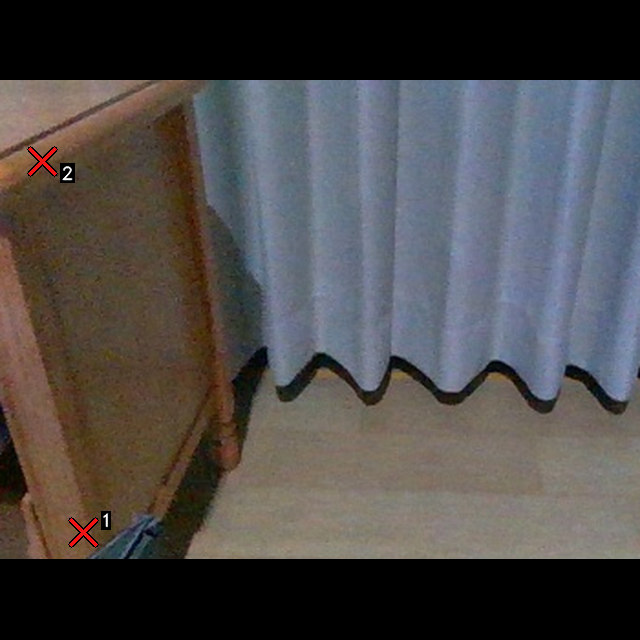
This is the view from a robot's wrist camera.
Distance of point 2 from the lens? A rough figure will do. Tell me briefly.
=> Point 2 appears at a camera distance of 19 in.
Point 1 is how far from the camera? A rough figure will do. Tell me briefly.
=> The distance between the lens and point 1 is 21 in.
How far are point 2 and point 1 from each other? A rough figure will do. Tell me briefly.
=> Point 2 and point 1 sit about 10 in from each other.
